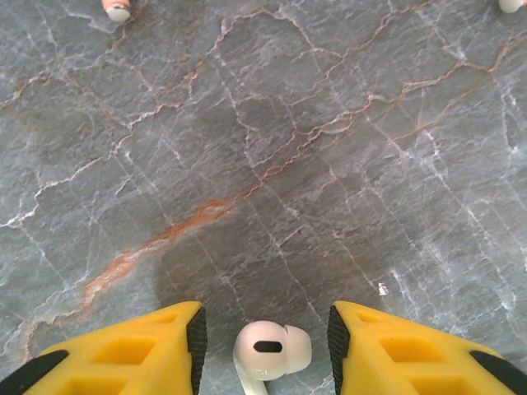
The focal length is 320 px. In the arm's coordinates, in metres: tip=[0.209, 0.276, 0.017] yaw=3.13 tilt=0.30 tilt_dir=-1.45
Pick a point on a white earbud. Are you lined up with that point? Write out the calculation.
White earbud: at (270, 350)
Going straight down, the gripper lands at: (268, 315)
Error right in the picture ~ 0.001 m
Error up in the picture ~ -0.007 m
Picture right, in the arm's axes = (cos(yaw), sin(yaw)) = (cos(3.13), sin(3.13)) = (-1.000, 0.012)
Picture up, in the arm's axes = (-sin(yaw), cos(yaw)) = (-0.012, -1.000)
Move = error right * picture right + error up * picture up = 0.001 * (-1.000, 0.012) + (-0.007) * (-0.012, -1.000) = (-0.001, 0.007) m
Goal = tip + move = (0.209, 0.276) + (-0.001, 0.007) = (0.208, 0.283) m
Distance to move = sqrt((-0.001)**2 + 0.007**2) = 0.007 m
Lined up (within 0.02 m)? 0.007 < 0.02, so yes
